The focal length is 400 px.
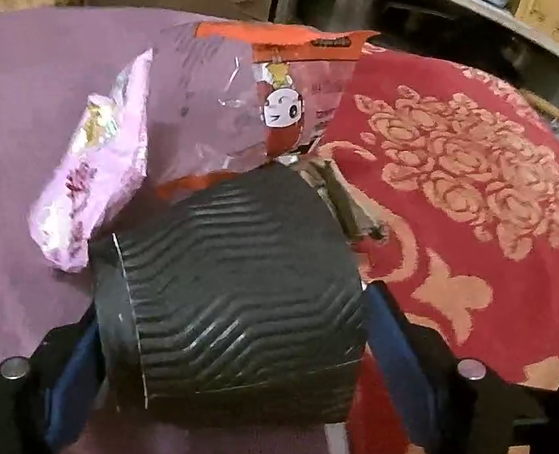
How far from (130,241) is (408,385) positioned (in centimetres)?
8.1

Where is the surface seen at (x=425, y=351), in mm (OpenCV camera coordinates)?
(34, 29, 86)

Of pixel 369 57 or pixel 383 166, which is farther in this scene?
pixel 369 57

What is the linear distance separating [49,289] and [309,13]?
2.645ft

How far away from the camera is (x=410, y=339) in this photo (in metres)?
0.091

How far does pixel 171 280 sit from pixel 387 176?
17.5cm

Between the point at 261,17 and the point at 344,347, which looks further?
the point at 261,17

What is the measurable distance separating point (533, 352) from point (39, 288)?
0.751 feet

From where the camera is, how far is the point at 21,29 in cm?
27.5

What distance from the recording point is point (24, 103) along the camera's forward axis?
212 millimetres

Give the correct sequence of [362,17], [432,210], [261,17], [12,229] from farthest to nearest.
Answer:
[362,17]
[261,17]
[432,210]
[12,229]

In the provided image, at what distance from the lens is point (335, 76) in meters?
0.145

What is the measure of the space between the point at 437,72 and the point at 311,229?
1.156ft

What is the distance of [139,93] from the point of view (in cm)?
15.5

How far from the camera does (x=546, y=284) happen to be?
0.206m

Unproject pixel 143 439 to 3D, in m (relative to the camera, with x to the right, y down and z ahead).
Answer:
(-0.042, 0.071, 0.114)

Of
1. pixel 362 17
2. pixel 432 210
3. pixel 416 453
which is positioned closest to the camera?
pixel 416 453

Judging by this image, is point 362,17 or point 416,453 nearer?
point 416,453

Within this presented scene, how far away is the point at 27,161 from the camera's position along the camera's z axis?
18.1cm

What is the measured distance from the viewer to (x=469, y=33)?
0.839 meters

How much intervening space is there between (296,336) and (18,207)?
0.472 feet

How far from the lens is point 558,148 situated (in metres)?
0.343

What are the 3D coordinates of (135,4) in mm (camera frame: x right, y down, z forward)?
(-246, -384, 595)
